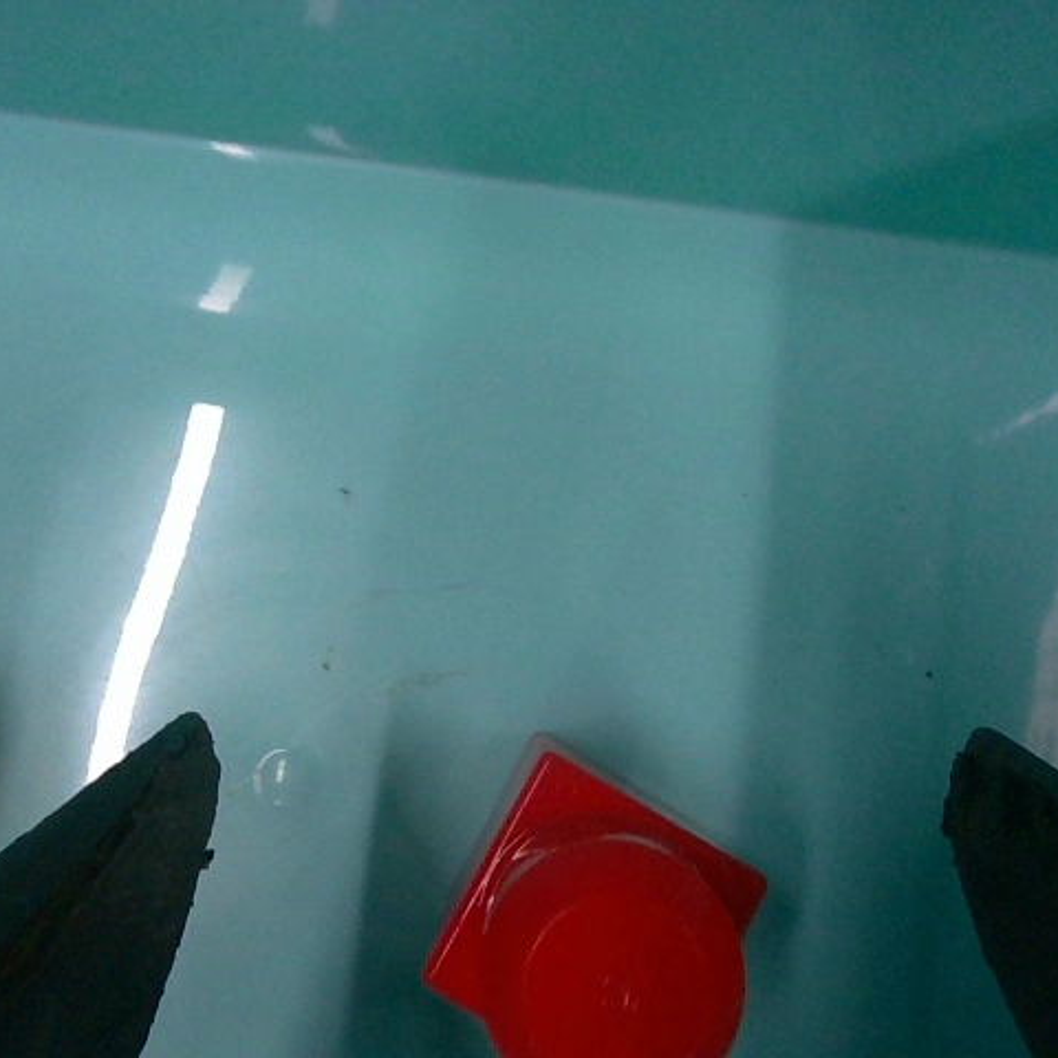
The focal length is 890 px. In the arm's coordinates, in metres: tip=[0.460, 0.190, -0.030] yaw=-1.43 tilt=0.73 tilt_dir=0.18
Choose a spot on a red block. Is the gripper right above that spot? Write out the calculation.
Red block: pixel (596, 937)
Going straight down, the gripper lands at: (567, 750)
Error right in the picture ≈ 0.002 m
Error up in the picture ≈ -0.017 m
Picture right, in the arm's axes = (cos(yaw), sin(yaw)) = (cos(-1.43), sin(-1.43)) = (0.140, -0.990)
Picture up, in the arm's axes = (-sin(yaw), cos(yaw)) = (0.990, 0.140)
Move = error right * picture right + error up * picture up = 0.002 * (0.140, -0.990) + (-0.017) * (0.990, 0.140) = (-0.017, -0.004) m
New position = tip + move = (0.460, 0.190) + (-0.017, -0.004) = (0.443, 0.186) m
Length of the move = sqrt((-0.017)^2 + (-0.004)^2) = 0.017 m
Lined up (within 0.02 m)? 0.017 < 0.02, so yes
